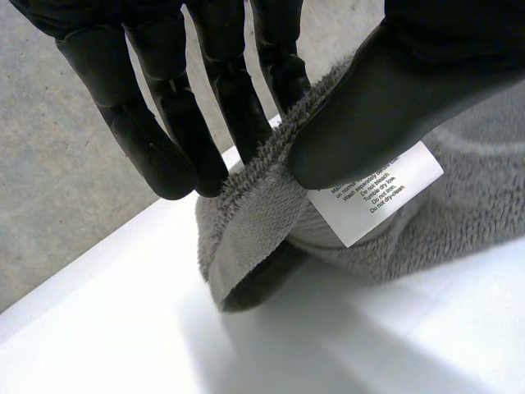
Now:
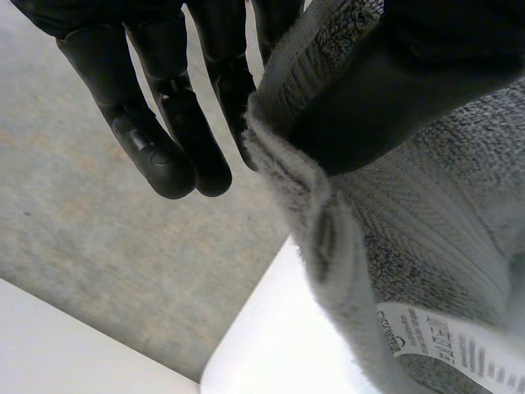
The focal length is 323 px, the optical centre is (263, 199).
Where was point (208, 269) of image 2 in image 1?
[49, 196]
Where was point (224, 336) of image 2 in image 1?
[40, 285]
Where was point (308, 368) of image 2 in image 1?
[100, 338]
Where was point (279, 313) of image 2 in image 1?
[110, 268]
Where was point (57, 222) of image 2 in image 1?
out of view
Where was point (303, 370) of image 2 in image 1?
[93, 340]
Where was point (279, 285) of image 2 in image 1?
[128, 239]
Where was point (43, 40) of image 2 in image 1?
out of view
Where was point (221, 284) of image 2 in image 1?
[60, 220]
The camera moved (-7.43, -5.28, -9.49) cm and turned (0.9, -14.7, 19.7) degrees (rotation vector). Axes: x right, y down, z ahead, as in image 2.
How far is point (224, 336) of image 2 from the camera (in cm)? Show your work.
In image 1: (40, 285)
Lens distortion: small
Without the rotation = (40, 285) rotated by (-0.9, 14.7, -19.7) degrees = (180, 330)
Shift in x = 180 - 224 = -44 px
Pixels from centre = 180 - 263 = -83 px
Depth = (focal length · move right - pixels from centre · move ahead) / shift = (323 · (-7.43) - (-83) · (-9.49)) / (-44) = (-2399.89 - 787.67) / (-44) = -3187.56 / (-44) = 72.4 cm
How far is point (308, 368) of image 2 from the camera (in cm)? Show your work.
In image 1: (100, 338)
Lens distortion: small
Without the rotation = (100, 338) rotated by (-0.9, 14.7, -19.7) degrees = (243, 364)
Shift in x = 243 - 308 = -65 px
Pixels from centre = 243 - 263 = -20 px
Depth = (focal length · move right - pixels from centre · move ahead) / shift = (323 · (-7.43) - (-20) · (-9.49)) / (-65) = (-2399.89 - 189.8) / (-65) = -2589.69 / (-65) = 39.8 cm
